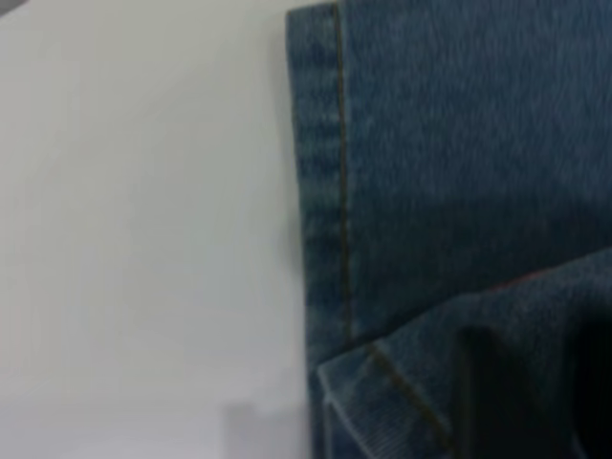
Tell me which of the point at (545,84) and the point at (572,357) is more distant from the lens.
the point at (545,84)
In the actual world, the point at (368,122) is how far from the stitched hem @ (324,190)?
2.2 centimetres
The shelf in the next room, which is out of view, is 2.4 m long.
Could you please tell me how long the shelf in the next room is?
It is 2.4 m long.
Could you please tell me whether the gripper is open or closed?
I'm afraid it isn't clear from this photo, as only dark, blurry shapes are visible at the lower right.
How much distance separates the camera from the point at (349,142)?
15.0 centimetres
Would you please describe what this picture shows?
It shows a close-up of blue denim fabric with stitched edges, partly folded over, on a plain white surface, with dark blurry shapes at the lower right.
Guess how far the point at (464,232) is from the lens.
14.6 centimetres
